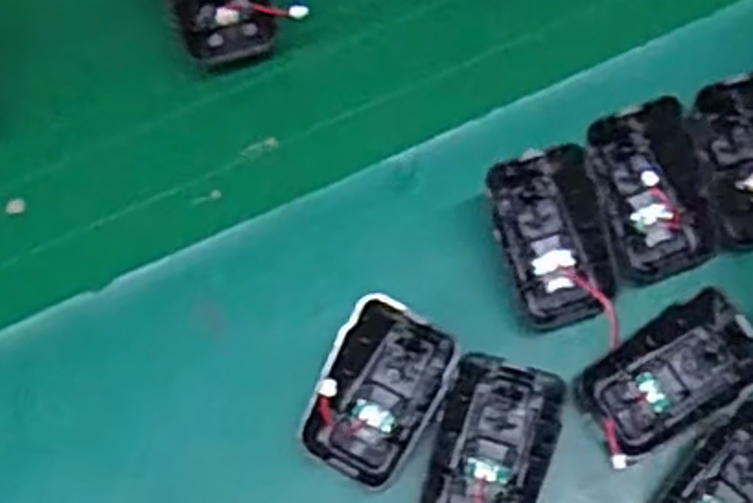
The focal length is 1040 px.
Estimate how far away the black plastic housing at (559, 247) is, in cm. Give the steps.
Endpoints: (526, 152), (577, 322)
Actual span ≈ 7.5 cm
Apparent span = √((577 − 526)² + (322 − 152)²) = 177 px
Distance = focal length × actual span / apparent span = 1040 × 7.5 / 177 = 44.1 cm
